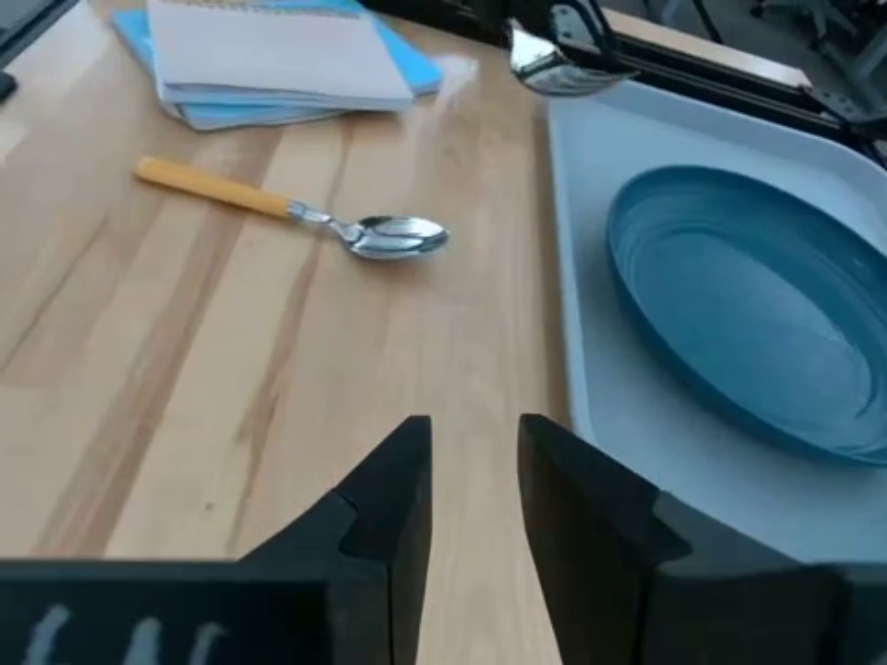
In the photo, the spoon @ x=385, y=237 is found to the left of the gripper.
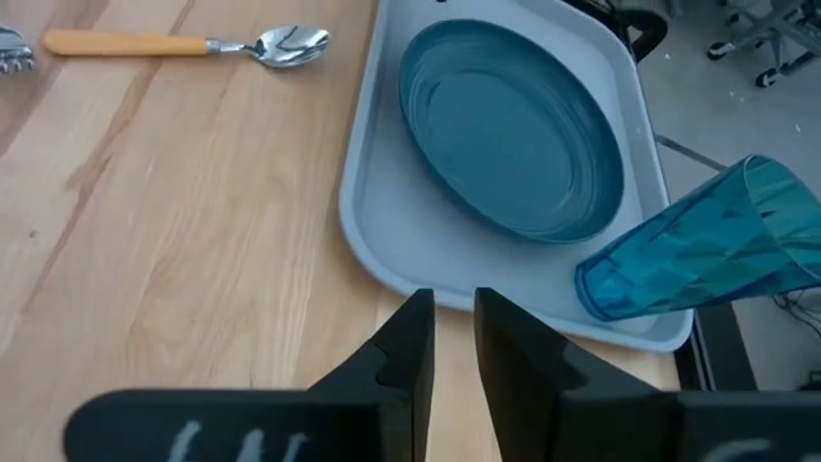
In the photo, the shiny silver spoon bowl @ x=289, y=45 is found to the left of the gripper.
